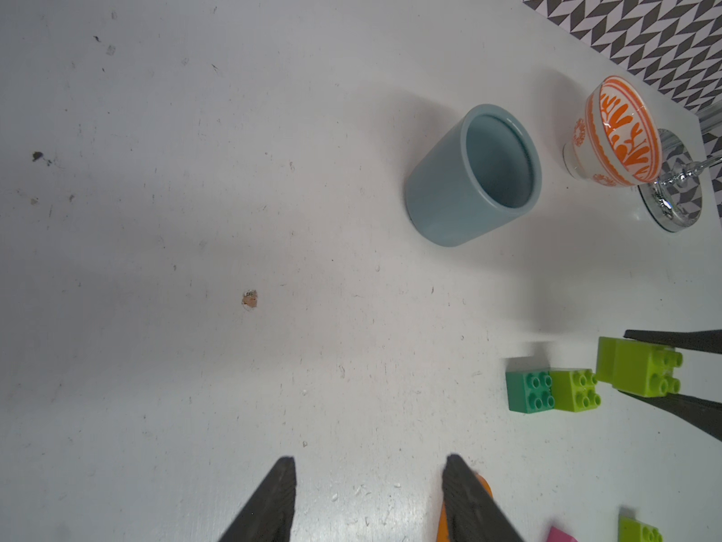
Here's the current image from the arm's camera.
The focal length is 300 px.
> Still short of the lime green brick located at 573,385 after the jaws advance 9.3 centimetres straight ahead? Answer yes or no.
Yes
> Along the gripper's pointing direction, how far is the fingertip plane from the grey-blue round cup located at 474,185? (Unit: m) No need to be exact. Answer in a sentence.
The axial distance from the jaws to the grey-blue round cup located at 474,185 is 0.14 metres.
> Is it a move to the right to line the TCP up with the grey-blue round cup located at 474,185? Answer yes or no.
Yes
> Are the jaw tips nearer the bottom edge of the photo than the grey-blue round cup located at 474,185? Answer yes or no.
Yes.
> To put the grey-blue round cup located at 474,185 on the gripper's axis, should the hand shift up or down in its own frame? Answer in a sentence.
To aim directly at the grey-blue round cup located at 474,185, the end effector must shift, in its own frame, up.
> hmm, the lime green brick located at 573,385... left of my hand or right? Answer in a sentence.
The lateral correction needed for the lime green brick located at 573,385 is to the right.
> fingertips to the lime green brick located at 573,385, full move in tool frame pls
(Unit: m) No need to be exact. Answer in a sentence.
The hand-frame displacement from the fingertips to the lime green brick located at 573,385 is 0.19 metres to the right, 0.09 metres down and 0.14 metres forward.
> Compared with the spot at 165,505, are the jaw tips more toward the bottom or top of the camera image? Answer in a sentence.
The jaw tips are closer to the top edge than the spot at 165,505.
